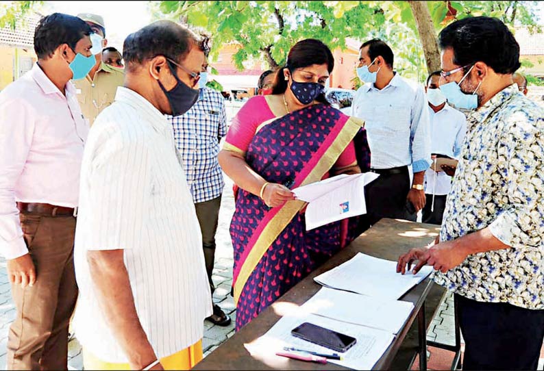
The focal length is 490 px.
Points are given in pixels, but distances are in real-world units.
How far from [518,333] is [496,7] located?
1.86 m

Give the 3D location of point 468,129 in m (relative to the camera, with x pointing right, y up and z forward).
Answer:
(0.72, 0.21, 1.80)

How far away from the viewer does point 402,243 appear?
2646 mm

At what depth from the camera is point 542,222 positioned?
160 centimetres

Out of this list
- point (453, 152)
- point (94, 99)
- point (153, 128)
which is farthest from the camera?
point (453, 152)

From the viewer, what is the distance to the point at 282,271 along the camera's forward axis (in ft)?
7.85

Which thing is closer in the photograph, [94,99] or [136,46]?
[136,46]

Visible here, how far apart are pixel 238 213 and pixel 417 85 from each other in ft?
6.47

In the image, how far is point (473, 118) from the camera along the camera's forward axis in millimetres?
1788

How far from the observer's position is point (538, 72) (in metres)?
4.64

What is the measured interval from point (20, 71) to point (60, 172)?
339cm

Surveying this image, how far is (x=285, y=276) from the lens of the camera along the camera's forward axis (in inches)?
94.2

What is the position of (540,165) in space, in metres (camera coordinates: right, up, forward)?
(0.85, 0.06, 1.56)

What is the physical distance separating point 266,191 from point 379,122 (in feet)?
5.85

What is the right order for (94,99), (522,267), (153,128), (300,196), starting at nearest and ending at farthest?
1. (153,128)
2. (522,267)
3. (300,196)
4. (94,99)

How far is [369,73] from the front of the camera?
12.1 feet

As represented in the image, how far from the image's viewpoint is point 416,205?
12.1 feet

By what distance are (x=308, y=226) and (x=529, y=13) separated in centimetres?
248

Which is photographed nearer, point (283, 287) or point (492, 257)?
point (492, 257)

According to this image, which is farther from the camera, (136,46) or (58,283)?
(58,283)

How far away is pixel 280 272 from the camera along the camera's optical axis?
239 centimetres

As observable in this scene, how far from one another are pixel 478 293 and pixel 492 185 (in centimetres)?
40

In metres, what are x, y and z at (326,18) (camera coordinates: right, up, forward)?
(0.23, 0.69, 2.05)
